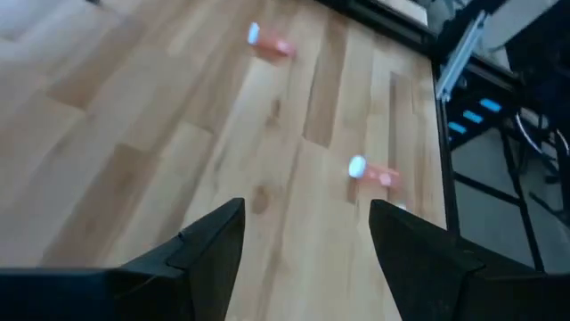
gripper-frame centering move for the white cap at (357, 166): 7.6 centimetres to the right and 7.0 centimetres down
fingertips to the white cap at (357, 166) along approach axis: 23.9 centimetres
